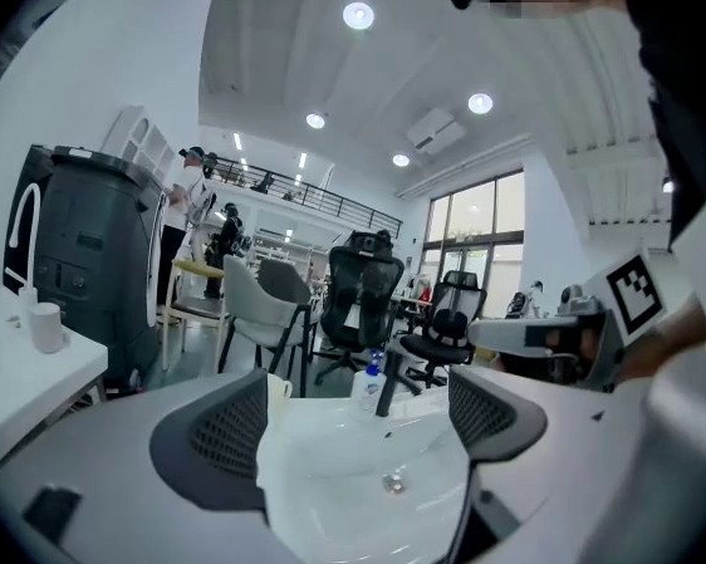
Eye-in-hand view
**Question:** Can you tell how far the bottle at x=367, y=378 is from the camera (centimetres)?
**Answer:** 41.0

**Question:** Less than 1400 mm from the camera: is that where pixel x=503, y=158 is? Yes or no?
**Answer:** no

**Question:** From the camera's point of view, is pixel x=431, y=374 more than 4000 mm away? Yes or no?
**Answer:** no

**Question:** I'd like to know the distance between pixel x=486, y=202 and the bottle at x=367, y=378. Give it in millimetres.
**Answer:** 5592

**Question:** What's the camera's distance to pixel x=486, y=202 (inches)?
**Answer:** 162.5

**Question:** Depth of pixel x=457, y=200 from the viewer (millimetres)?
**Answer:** 5040

